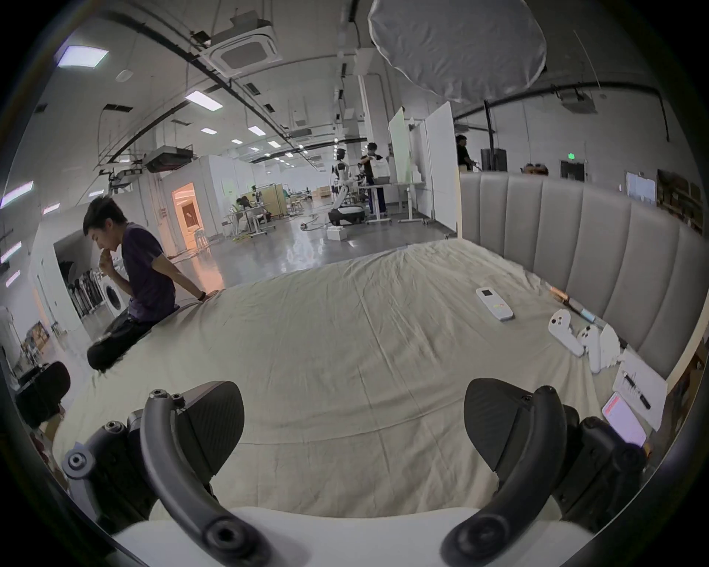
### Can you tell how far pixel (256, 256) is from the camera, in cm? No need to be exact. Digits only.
307

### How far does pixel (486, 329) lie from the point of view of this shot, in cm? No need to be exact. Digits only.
39

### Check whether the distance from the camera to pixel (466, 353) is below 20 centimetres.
No

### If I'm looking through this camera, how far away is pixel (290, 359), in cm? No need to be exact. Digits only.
44

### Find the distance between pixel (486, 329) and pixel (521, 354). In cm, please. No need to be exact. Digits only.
10

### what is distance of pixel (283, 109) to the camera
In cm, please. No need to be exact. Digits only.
458

